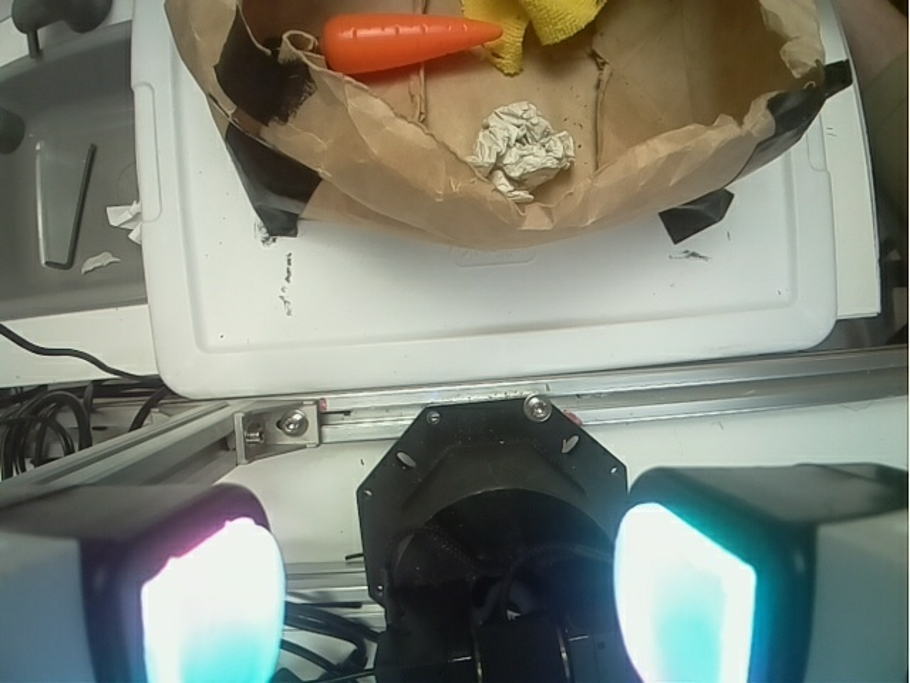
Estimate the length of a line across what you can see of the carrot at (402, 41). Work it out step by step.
Actual size ≈ 9.7 cm
Opposite edges: (321, 45), (496, 38)
Size in pixels = √((496 - 321)² + (45 - 38)²) = 175 px
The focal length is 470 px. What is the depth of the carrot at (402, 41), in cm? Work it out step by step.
Depth = focal length · actual size / size in pixels = 470 · 9.7 / 175 = 26.1 cm
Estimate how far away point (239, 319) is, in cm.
28.8
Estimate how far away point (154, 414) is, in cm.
30.8
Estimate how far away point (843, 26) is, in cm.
27.3
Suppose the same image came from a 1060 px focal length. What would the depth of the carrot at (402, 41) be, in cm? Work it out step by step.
Depth = focal length · actual size / size in pixels = 1060 · 9.7 / 175 = 58.8 cm
